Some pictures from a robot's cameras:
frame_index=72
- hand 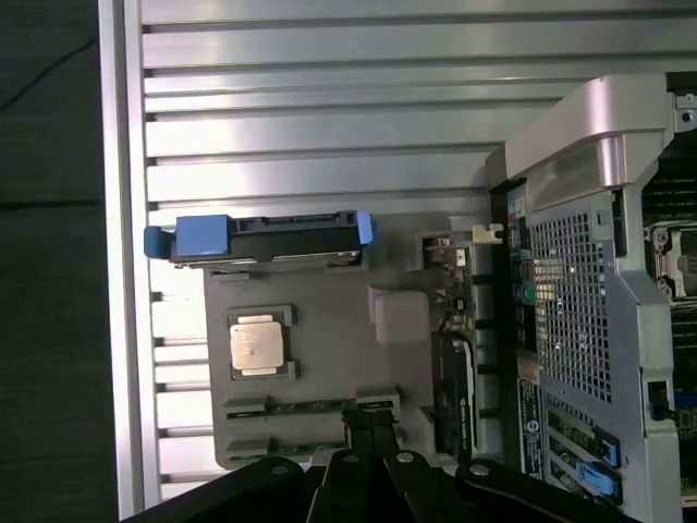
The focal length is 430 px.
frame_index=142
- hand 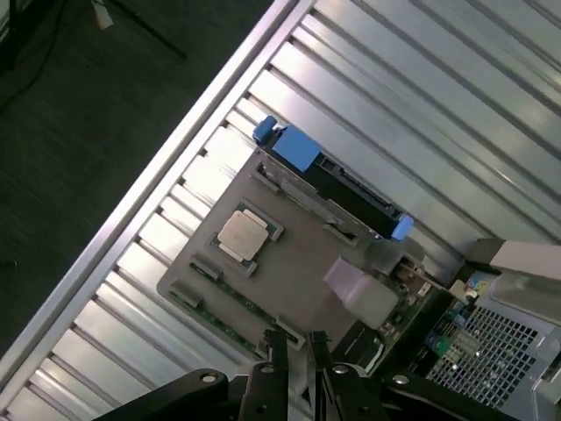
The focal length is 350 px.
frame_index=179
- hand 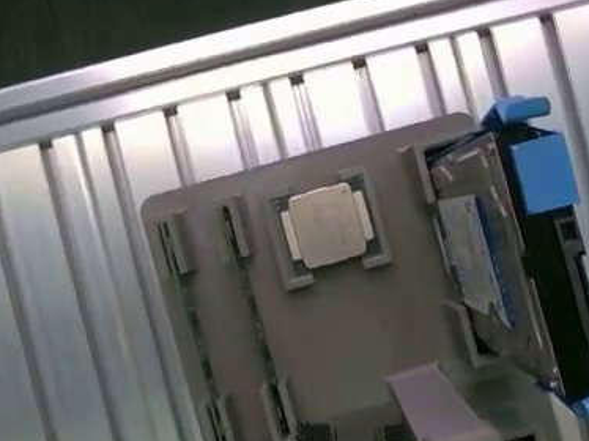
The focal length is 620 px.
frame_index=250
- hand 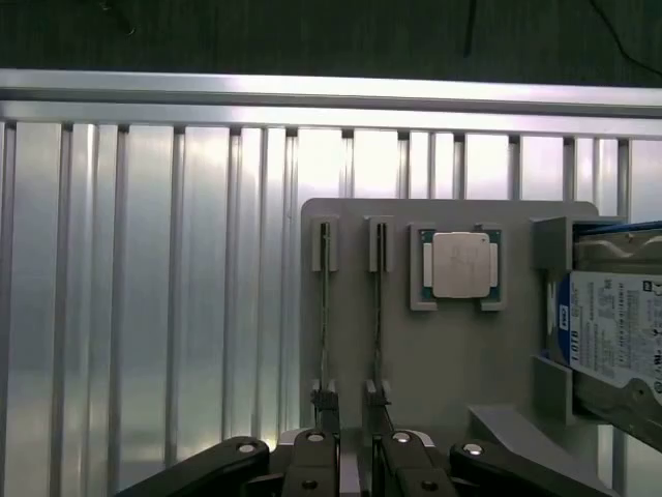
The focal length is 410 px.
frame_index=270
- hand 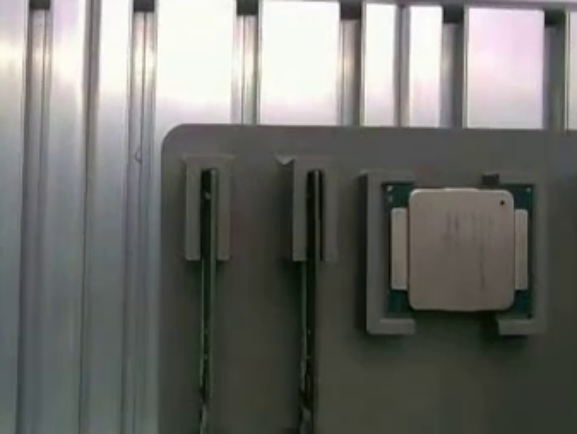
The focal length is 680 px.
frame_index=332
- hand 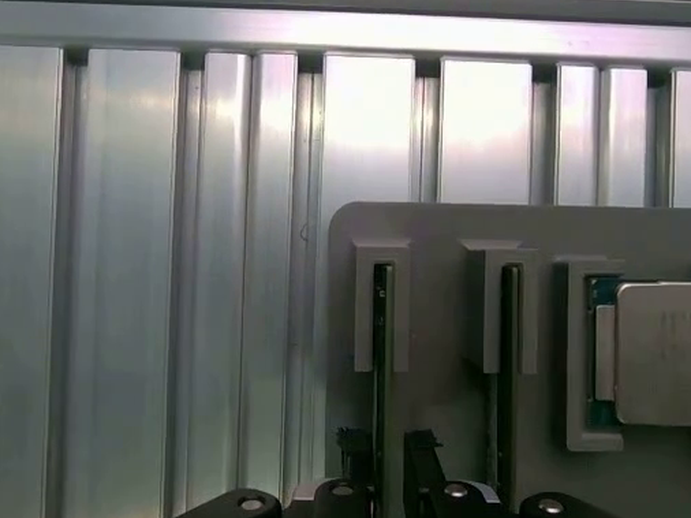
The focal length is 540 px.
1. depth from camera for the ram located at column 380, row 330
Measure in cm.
about 15.1 centimetres
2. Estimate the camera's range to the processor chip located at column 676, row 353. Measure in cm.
about 15.7 centimetres
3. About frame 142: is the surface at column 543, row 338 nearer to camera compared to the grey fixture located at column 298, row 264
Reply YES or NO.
YES
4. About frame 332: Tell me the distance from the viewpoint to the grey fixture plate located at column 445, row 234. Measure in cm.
about 17.3 centimetres
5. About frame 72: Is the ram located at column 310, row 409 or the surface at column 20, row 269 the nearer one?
the ram located at column 310, row 409
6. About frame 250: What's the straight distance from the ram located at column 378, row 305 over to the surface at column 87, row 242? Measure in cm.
about 20.8 centimetres
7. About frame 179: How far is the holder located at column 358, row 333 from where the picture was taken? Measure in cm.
about 36.9 centimetres
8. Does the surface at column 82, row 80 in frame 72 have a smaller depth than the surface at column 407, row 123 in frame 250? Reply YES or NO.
NO
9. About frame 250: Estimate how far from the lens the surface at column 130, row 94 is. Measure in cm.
about 28.7 centimetres
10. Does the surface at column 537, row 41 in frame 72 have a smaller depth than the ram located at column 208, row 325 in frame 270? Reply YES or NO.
NO
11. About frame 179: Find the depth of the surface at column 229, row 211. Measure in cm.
about 35.3 centimetres
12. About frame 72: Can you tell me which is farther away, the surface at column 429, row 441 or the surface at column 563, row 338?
the surface at column 429, row 441
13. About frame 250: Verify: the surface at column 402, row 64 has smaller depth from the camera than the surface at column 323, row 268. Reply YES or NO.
NO
